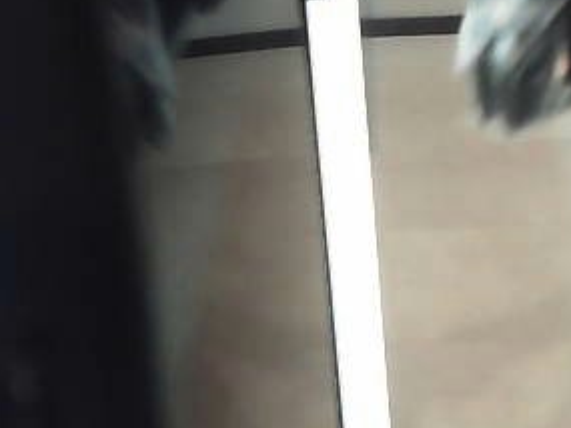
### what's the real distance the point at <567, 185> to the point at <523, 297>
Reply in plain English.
Measured point to point, the point at <567, 185> and the point at <523, 297> are 1.2 feet apart.

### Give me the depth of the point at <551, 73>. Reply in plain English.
From the viewpoint of this photo, the point at <551, 73> is 0.4 feet away.

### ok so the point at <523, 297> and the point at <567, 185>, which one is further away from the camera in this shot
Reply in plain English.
From the camera's viewpoint, the farther of the point at <523, 297> and the point at <567, 185> is the point at <567, 185>.

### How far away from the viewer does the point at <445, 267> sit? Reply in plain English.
The point at <445, 267> lies at roughly 5.6 feet from the camera.

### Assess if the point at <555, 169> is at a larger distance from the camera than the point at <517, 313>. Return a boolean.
true

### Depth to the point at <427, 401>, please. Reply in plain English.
The point at <427, 401> lies at roughly 4.7 feet from the camera.

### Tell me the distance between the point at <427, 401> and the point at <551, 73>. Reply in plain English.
distance from the point at <427, 401> to the point at <551, 73> is roughly 4.6 feet

